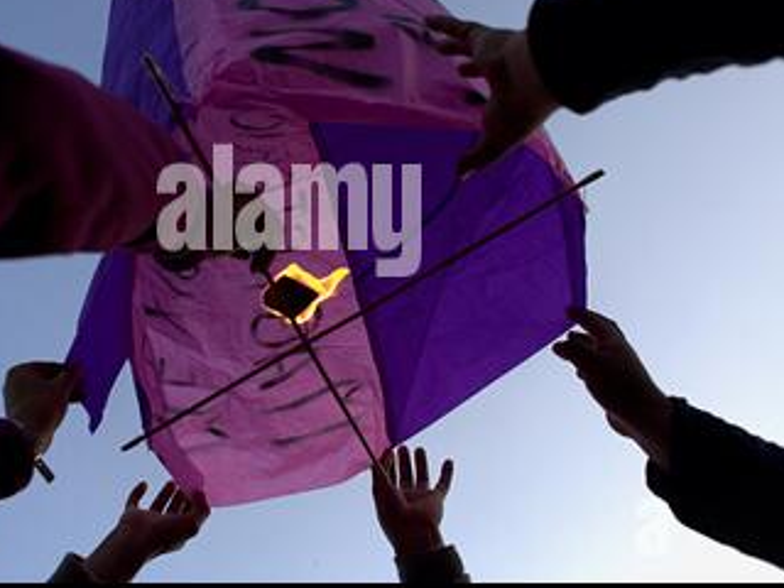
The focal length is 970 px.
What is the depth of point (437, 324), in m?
1.320
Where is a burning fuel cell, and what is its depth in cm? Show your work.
Pixel: (300, 292)
Edge pixels: (265, 305), (346, 275)
Apparent size = √((346 − 265)² + (305 − 275)²) = 86 px
Physical size ≈ 11.0 cm
Depth = focal length × physical size / apparent size = 970 × 11.0 / 86 = 124.1 cm
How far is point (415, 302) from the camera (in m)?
1.332
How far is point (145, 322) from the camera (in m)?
1.447
